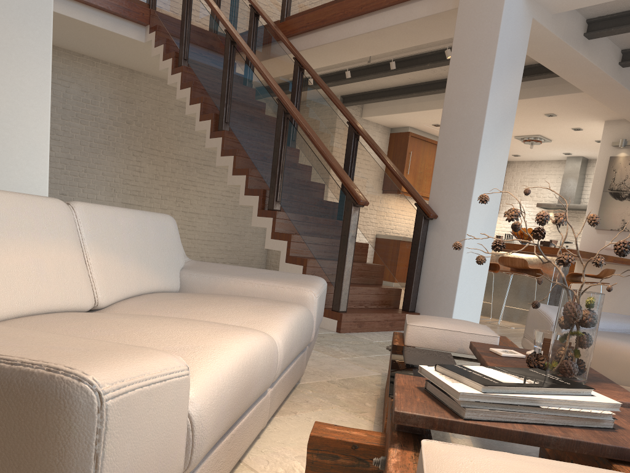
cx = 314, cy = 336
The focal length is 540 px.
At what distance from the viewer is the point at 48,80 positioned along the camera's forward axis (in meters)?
2.29

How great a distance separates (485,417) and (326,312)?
3.29 m

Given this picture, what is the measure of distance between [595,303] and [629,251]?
0.18m

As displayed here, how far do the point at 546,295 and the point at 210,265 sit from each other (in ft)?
15.1

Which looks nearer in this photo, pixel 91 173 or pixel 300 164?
pixel 300 164

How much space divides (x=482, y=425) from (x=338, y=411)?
1240 mm

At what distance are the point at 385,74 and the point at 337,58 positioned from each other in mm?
804

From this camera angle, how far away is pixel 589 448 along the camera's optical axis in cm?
110

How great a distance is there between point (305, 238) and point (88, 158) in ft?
16.2

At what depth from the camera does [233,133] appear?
551 cm

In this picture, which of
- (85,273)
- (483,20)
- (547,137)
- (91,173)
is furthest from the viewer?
(547,137)

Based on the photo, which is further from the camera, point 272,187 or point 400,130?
point 400,130

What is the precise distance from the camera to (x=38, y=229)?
1651mm

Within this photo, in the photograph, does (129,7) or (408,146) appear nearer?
(129,7)

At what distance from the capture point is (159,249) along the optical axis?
96.8 inches

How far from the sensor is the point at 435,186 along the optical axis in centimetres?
475

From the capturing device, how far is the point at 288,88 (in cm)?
613

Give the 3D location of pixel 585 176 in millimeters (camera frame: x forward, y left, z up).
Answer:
(10368, -5227, 3092)

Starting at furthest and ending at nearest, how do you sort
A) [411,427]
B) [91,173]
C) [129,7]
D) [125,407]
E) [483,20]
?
[91,173]
[129,7]
[483,20]
[411,427]
[125,407]

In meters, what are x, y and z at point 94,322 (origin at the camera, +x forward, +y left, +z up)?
(1.46, 0.60, 0.04)

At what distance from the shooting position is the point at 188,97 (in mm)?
5971

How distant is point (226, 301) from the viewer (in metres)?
2.14

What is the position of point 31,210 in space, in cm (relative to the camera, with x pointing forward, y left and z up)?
(164, 86, 38)
